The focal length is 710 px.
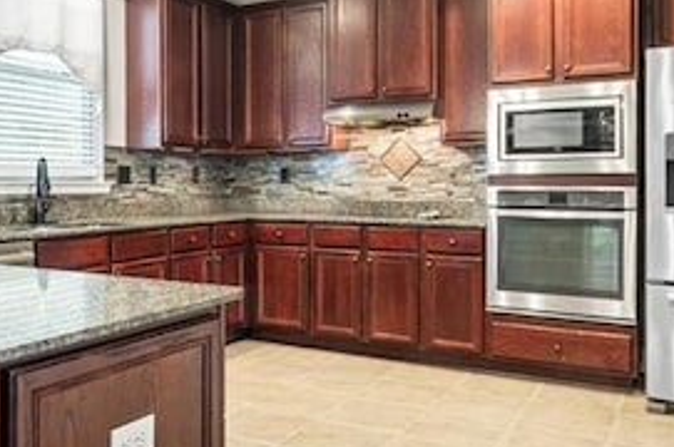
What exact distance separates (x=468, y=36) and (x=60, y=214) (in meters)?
2.77

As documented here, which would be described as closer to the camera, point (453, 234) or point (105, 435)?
point (105, 435)

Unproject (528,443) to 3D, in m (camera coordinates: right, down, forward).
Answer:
(0.81, 0.94, 3.20)

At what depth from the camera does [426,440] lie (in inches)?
126

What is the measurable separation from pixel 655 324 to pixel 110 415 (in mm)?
3125

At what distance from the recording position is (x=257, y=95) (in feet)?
17.3

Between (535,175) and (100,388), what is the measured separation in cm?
325

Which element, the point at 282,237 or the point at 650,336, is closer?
the point at 650,336

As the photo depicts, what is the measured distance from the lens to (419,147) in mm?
5028

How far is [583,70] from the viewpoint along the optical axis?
3.94 meters

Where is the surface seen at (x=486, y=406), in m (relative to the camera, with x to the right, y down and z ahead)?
(0.73, 0.91, 3.70)

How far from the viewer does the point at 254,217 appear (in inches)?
194

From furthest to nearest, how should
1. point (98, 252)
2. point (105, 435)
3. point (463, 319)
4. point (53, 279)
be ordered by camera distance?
1. point (463, 319)
2. point (98, 252)
3. point (53, 279)
4. point (105, 435)

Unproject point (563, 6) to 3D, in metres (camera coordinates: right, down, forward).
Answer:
(1.21, -1.19, 3.98)

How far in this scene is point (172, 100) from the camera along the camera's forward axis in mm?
4646

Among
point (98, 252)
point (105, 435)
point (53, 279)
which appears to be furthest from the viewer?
point (98, 252)

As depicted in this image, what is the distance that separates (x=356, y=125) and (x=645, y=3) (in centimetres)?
197

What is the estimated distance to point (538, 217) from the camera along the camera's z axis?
4057 mm

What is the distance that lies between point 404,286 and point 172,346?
3164mm

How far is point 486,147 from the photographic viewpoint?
4.58m

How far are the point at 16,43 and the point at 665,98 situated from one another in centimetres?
338

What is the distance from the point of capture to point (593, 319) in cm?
397

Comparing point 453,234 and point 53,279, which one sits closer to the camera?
point 53,279
